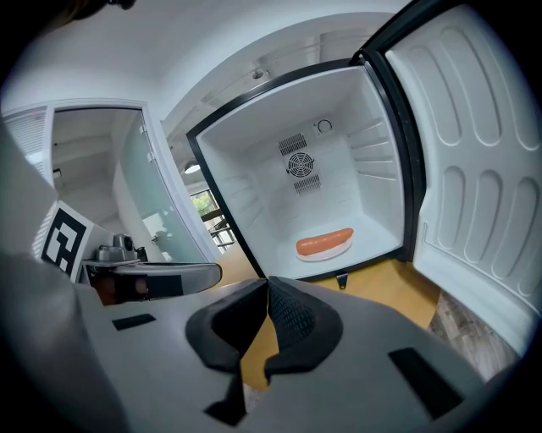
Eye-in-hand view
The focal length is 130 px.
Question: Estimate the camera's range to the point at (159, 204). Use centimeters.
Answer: Approximately 116.2 cm

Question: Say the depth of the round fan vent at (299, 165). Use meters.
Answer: Approximately 0.432 m

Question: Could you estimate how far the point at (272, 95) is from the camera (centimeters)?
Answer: Approximately 19.9 cm

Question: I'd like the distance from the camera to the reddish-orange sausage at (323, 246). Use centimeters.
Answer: Approximately 37.1 cm

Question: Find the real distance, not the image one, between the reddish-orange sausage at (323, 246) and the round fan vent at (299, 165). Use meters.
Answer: Approximately 0.286 m

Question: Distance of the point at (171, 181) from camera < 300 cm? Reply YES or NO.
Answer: YES

